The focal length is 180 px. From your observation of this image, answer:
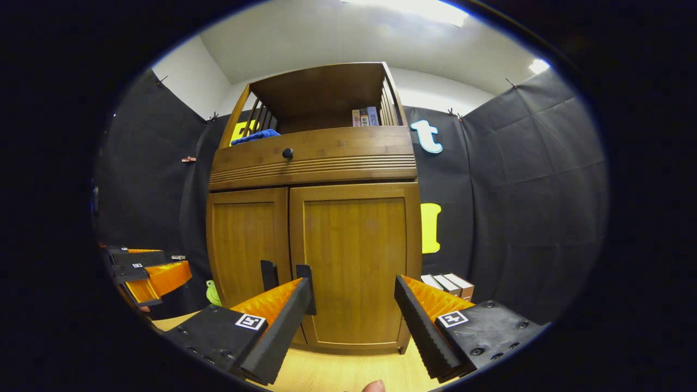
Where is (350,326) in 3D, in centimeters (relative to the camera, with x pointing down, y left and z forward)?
(34.8, -0.2, 31.7)

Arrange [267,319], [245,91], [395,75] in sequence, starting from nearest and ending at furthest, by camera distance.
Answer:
[267,319] < [245,91] < [395,75]

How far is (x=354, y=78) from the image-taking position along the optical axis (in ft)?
1.820

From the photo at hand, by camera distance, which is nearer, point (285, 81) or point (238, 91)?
point (285, 81)

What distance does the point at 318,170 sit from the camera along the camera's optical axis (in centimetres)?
37.3

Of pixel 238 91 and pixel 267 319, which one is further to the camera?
pixel 238 91

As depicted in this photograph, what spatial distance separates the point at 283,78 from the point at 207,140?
759 mm

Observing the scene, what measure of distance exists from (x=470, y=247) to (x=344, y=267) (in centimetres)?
96.9

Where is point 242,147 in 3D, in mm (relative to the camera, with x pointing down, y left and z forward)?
(-168, 300, 401)

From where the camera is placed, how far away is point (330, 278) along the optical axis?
33.9cm

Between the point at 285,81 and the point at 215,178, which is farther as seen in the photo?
the point at 285,81

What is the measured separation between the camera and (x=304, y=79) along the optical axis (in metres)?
0.540

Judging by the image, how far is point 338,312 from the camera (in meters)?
0.325

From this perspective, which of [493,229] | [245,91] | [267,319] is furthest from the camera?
[493,229]

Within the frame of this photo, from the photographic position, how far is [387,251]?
0.338 metres

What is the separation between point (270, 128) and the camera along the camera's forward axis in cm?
80.9

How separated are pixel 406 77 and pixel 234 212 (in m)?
1.863

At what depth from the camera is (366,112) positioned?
2.163 feet

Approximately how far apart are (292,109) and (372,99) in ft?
1.345

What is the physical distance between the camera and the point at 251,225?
36.5cm

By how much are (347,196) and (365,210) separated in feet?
0.162

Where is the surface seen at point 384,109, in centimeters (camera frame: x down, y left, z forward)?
(-45.4, -15.4, 66.0)

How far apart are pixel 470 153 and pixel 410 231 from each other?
1.058 m
